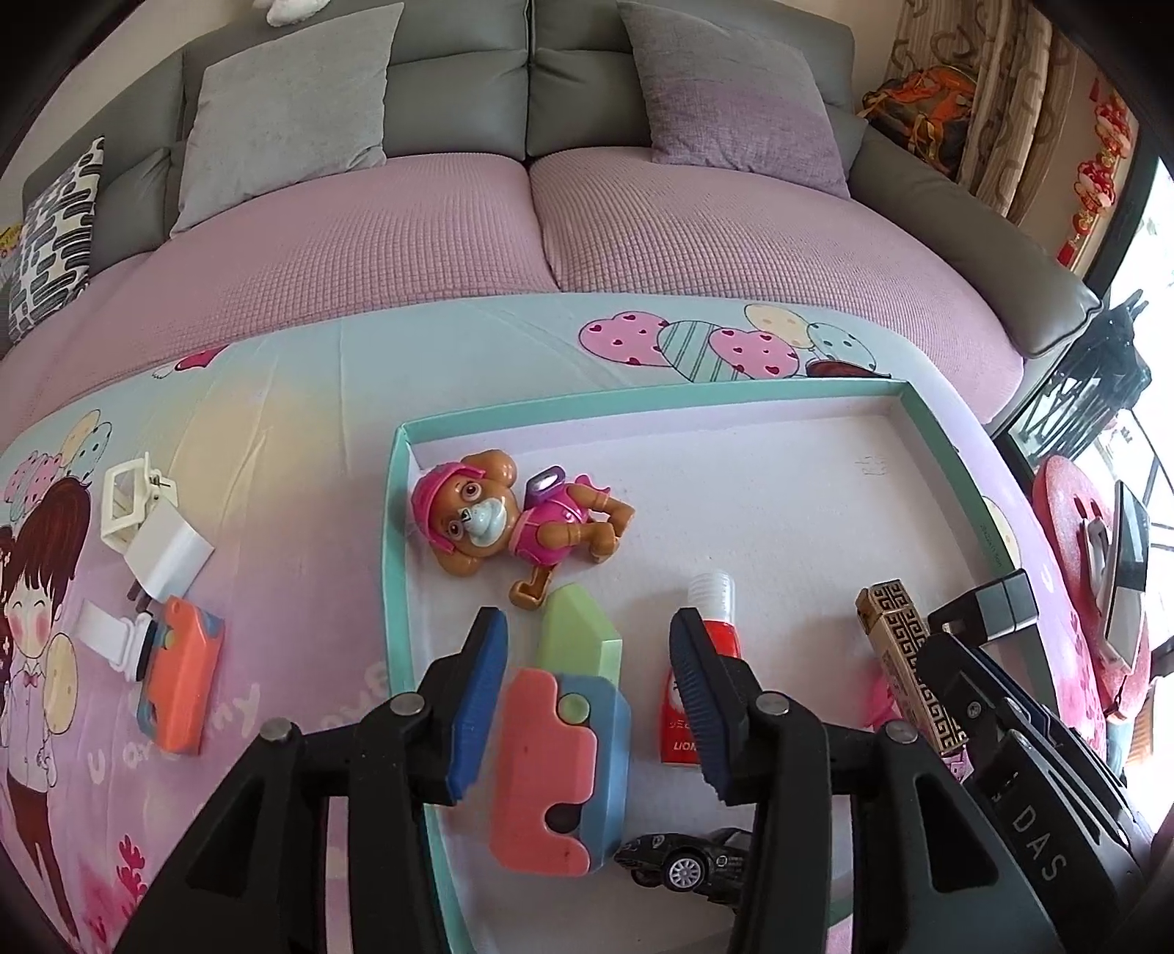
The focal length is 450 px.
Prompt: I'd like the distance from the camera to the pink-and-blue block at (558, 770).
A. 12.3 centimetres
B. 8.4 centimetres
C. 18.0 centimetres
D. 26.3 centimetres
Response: A. 12.3 centimetres

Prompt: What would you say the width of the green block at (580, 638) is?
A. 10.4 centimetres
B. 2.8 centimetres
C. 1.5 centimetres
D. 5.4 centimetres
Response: B. 2.8 centimetres

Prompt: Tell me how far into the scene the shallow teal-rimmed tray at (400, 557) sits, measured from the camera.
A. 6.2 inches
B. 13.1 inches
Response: A. 6.2 inches

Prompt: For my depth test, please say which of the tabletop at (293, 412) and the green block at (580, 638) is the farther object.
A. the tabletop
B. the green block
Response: A. the tabletop

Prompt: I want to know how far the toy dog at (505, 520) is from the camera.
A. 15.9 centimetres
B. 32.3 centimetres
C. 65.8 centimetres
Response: A. 15.9 centimetres

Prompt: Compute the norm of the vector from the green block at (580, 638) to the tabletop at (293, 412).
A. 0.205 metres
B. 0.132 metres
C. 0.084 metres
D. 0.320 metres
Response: A. 0.205 metres

